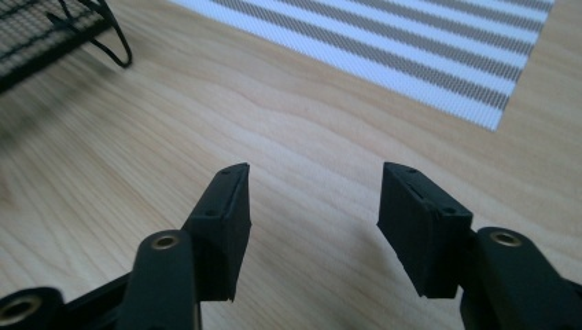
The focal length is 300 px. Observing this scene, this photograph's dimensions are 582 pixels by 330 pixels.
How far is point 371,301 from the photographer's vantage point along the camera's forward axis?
0.11m

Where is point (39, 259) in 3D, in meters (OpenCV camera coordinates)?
(-0.103, 0.039, 0.121)

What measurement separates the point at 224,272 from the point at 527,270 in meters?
0.06

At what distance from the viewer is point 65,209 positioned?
132 millimetres

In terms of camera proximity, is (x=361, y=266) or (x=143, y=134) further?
(x=143, y=134)

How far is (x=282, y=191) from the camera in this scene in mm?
130

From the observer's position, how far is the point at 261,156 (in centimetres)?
14.0

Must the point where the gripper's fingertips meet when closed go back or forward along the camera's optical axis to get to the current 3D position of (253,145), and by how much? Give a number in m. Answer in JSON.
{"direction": "forward", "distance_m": 0.031}

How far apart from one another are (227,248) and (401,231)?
48mm

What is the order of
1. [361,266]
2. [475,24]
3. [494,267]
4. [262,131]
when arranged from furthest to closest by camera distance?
1. [475,24]
2. [262,131]
3. [361,266]
4. [494,267]

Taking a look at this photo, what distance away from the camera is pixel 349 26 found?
0.18m

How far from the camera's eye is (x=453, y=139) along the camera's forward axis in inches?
5.46

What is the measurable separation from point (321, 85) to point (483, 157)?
8.4 centimetres

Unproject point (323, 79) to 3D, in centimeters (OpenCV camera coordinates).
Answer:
(1.8, -4.6, 16.2)

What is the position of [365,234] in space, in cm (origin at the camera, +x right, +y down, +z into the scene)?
(3.0, 2.8, 11.9)

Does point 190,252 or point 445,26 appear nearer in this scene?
point 190,252

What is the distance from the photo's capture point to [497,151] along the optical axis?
134mm

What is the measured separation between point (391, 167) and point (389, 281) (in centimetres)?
4.6

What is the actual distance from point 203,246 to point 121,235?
0.251ft

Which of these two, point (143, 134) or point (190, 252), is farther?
point (143, 134)

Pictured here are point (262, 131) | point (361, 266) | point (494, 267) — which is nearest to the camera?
point (494, 267)

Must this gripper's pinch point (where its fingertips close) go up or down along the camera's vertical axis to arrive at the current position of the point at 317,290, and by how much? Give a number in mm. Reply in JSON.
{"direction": "down", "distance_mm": 40}

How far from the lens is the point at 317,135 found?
0.14 meters

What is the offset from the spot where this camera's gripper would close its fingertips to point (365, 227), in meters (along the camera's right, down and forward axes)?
(0.022, 0.019, 0.008)

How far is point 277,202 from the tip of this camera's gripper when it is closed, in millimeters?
23

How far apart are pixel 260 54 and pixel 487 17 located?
0.14 m

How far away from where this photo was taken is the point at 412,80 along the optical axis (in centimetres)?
15.7
